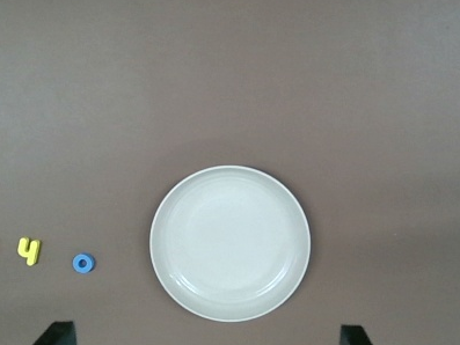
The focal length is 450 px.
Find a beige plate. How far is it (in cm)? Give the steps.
Position in the image: (230, 243)
Edge pixels: (150, 244), (311, 244)
Apparent size = 311 − 150 = 161 px
Real size ≈ 19.9 cm
Depth = focal length × real size ÷ apparent size = 450 × 19.9 ÷ 161 = 55.6 cm
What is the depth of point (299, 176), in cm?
57.0
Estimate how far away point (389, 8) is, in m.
0.549
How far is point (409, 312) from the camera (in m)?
0.586
